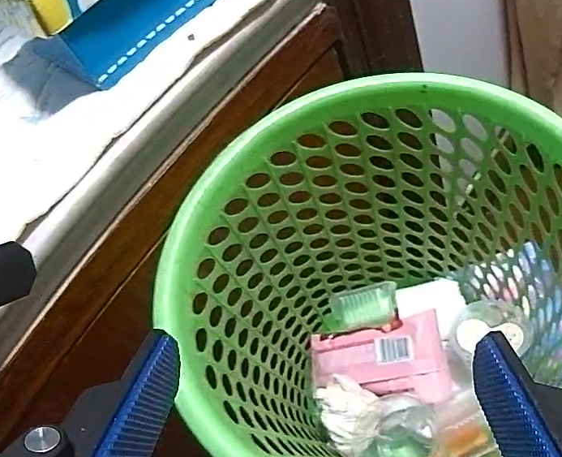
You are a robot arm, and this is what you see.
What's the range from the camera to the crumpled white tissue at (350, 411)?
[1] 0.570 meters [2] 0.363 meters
2

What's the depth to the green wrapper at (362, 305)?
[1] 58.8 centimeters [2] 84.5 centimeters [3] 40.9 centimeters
3

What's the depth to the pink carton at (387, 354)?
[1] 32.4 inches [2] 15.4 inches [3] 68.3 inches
2

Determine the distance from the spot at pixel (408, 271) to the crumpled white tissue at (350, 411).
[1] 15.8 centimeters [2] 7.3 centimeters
1

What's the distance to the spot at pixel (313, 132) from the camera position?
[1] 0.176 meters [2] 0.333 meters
2

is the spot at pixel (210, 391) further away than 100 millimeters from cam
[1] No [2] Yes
2

